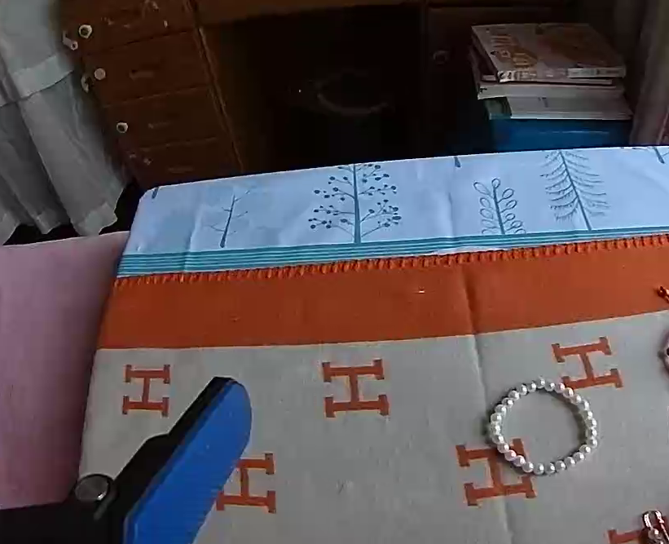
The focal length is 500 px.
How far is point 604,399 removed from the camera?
1.045 ft

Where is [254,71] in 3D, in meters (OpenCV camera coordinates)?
(-0.233, -0.524, 1.260)

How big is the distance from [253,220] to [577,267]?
299mm

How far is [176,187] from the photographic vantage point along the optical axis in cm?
52.6

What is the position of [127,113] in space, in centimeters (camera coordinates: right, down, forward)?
(-56.0, -39.1, 118.8)

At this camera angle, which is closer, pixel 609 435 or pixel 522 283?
pixel 609 435

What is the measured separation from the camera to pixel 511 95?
2.525ft

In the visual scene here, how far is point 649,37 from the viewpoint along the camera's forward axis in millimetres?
640

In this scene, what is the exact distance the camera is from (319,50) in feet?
4.189

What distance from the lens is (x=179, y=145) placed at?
1.272 m

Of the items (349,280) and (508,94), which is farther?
(508,94)

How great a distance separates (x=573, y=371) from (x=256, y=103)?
118.5 centimetres

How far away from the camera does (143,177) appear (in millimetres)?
1368

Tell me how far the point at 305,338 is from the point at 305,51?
1.098 m

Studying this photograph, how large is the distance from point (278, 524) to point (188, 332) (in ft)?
0.577

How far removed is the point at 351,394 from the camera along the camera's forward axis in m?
0.361

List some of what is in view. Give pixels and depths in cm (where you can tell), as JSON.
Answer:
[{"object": "pearl bracelet", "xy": [543, 437]}, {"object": "table", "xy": [313, 505], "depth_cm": 31.7}]

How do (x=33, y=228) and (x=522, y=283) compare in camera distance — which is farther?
(x=33, y=228)
